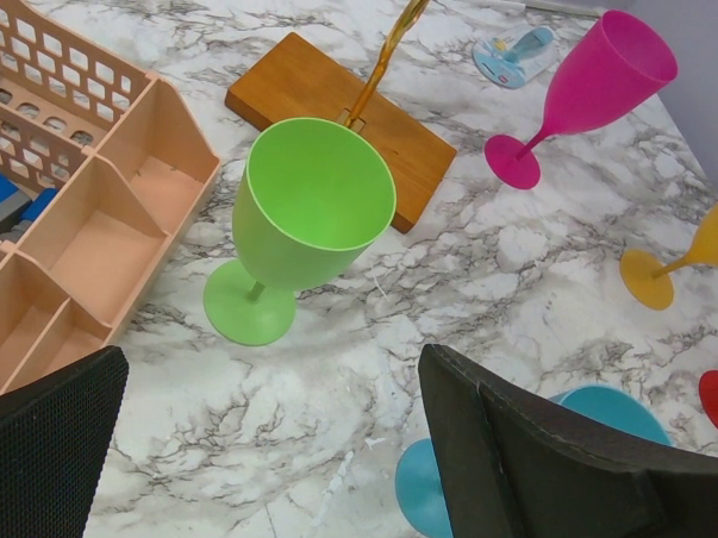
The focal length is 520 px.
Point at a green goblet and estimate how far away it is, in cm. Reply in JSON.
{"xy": [318, 193], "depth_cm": 32.6}
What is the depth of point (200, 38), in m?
0.51
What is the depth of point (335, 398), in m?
0.40
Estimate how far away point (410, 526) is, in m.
0.38
